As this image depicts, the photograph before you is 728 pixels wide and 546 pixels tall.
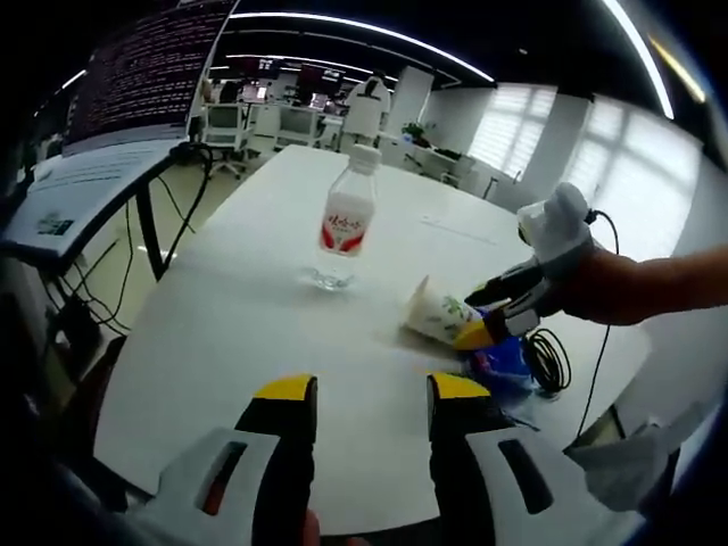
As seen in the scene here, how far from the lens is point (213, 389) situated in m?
0.160

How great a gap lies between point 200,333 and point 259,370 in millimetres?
77

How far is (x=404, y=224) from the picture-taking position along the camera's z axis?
54.7 cm

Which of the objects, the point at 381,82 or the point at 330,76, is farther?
the point at 330,76

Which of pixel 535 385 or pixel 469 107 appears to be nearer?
pixel 535 385

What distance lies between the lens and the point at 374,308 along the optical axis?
0.306m

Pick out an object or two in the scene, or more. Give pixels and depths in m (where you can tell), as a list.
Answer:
- white paper cup (438,312): 0.254 m
- large monitor (148,68)
- coiled black cable (552,362)
- round white table (228,330): 0.213 m
- blue plastic packet (502,360): 0.252 m
- clear water bottle (345,222)

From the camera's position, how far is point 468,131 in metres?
4.316

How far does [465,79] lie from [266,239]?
6098mm

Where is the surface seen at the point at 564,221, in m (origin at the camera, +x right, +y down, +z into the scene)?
(0.168, -0.044, 0.157)

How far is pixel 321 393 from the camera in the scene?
19.8 cm

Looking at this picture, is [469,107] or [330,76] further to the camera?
[469,107]

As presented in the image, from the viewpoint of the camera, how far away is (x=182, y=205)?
1644 mm

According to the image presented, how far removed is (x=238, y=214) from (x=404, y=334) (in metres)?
0.352

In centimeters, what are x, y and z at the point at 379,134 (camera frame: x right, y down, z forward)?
(9.3, -179.1, 279.1)

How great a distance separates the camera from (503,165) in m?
3.338

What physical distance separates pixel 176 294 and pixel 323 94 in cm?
343.7

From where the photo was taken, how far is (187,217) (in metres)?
0.219
